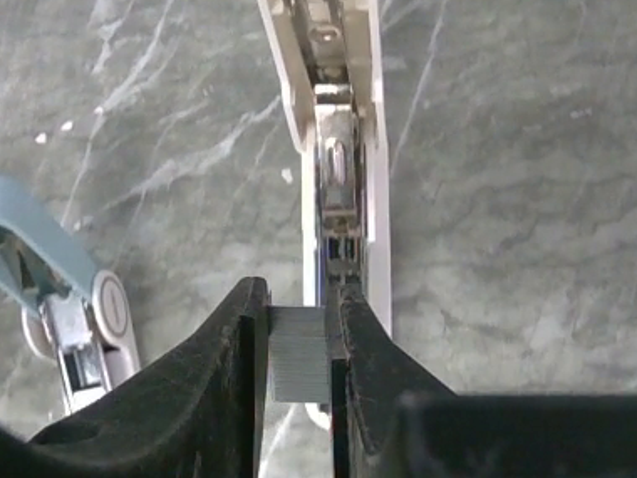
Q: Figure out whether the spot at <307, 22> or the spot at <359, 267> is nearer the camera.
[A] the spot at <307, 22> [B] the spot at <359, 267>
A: A
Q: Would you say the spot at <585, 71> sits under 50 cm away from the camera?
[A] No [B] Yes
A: B
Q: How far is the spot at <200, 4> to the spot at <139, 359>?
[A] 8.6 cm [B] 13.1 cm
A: B
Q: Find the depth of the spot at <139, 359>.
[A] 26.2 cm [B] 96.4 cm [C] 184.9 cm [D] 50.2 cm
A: A
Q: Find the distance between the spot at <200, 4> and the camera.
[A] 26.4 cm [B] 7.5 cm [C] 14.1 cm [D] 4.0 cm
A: A
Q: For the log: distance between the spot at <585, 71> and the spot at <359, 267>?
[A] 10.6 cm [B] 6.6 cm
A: A
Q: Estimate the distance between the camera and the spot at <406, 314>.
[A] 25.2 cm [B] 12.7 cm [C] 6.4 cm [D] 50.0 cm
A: A
